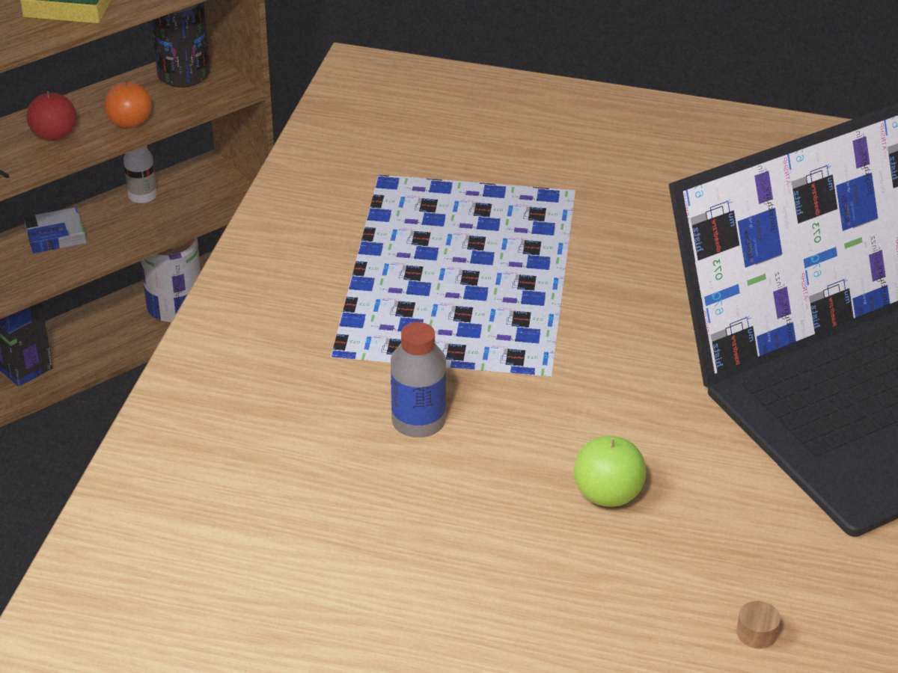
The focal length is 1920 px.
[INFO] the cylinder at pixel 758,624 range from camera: 1.55 meters
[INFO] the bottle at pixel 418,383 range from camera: 1.70 meters
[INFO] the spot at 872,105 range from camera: 3.47 meters
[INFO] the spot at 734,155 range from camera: 2.08 meters
